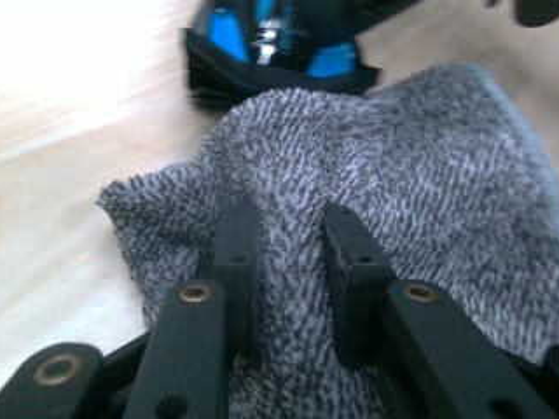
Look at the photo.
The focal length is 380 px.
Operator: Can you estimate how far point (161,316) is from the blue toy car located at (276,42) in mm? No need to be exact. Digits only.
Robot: 109
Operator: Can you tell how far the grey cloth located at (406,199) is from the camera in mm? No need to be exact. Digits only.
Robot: 99
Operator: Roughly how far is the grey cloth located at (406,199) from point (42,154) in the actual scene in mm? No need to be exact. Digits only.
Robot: 117
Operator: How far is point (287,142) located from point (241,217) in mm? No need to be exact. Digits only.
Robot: 25
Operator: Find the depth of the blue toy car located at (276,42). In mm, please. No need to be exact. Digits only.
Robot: 135
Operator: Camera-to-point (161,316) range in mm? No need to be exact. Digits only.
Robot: 61
